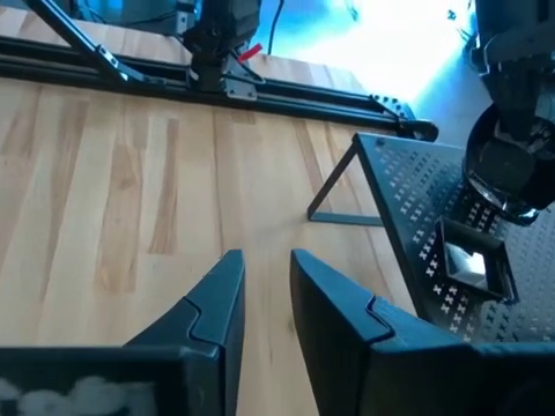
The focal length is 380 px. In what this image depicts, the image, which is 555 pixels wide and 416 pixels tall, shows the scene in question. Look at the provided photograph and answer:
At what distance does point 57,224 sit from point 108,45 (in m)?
0.371

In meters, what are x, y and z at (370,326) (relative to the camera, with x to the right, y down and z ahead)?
(0.016, 0.020, 0.066)

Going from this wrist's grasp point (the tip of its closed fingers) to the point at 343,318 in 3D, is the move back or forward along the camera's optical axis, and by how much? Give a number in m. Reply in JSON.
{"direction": "back", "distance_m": 0.041}

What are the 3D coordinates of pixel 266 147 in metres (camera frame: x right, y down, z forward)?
(-0.019, -0.095, 0.589)

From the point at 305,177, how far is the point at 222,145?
134 millimetres

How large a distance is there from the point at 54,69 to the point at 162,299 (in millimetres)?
395

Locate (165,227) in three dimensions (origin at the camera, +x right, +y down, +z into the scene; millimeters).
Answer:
(-135, 23, 445)

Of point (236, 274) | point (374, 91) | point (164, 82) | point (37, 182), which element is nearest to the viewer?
point (236, 274)

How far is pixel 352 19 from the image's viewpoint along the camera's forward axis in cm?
305.5

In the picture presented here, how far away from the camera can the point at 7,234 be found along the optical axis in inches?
14.77

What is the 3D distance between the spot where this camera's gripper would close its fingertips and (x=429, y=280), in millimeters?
250

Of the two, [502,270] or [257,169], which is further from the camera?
[257,169]

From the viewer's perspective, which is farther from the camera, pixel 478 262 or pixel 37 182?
pixel 37 182

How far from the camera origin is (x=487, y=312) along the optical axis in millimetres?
322

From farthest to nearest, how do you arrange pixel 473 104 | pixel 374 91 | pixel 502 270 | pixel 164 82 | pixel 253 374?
pixel 473 104
pixel 374 91
pixel 164 82
pixel 253 374
pixel 502 270

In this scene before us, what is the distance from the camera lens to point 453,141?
7.848 ft

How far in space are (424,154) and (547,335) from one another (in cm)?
20.3

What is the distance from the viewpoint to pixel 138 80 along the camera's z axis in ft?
1.820

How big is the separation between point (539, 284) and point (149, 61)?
23.60 inches

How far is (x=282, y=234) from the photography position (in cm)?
49.7

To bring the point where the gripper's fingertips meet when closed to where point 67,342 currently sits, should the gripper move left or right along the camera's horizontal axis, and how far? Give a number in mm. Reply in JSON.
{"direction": "left", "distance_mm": 196}

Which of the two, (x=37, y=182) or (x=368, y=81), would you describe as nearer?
(x=37, y=182)

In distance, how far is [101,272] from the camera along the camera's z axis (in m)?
0.385

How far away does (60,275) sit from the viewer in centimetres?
36.9

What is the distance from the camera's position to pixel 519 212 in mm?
389

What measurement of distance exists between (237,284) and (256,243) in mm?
393

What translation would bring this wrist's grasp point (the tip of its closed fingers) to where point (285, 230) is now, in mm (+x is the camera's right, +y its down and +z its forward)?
(9, 12, 392)
